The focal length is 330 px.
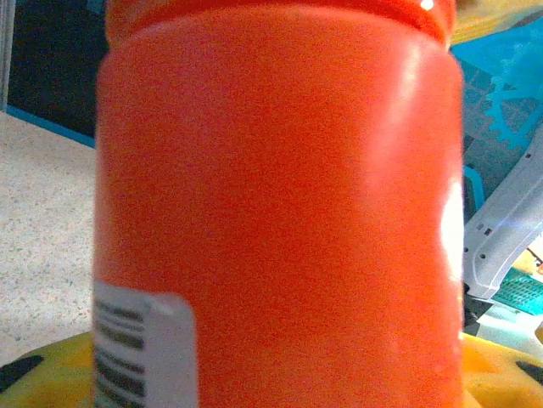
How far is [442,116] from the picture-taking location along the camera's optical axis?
0.185 feet

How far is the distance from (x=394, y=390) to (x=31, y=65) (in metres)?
0.768

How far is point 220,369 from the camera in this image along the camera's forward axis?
48 millimetres

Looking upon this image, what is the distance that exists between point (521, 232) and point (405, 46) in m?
0.377

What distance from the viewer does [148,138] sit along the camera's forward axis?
52 mm

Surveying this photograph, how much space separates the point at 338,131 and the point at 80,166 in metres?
0.588

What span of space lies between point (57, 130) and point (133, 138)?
27.85 inches

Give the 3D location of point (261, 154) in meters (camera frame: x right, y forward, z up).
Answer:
(-0.001, 0.048, 0.007)

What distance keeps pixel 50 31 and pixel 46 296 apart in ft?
1.636

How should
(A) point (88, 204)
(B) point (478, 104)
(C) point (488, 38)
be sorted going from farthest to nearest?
1. (B) point (478, 104)
2. (C) point (488, 38)
3. (A) point (88, 204)

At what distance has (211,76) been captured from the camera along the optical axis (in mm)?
49

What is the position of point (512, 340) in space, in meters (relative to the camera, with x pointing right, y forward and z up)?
(0.472, 0.641, -0.268)

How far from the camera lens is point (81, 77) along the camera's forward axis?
60.8 cm

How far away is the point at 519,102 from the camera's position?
0.622 metres

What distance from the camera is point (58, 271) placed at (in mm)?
347

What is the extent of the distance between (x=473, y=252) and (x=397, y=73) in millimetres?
376

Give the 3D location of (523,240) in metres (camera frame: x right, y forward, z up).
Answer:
(0.265, 0.344, -0.039)

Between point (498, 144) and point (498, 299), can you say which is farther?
point (498, 299)

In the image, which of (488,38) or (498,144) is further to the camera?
(498,144)

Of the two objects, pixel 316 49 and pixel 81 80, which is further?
pixel 81 80

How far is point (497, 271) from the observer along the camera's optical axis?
14.03 inches

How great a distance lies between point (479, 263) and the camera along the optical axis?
0.354m

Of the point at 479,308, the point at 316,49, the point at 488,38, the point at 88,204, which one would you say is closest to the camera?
the point at 316,49
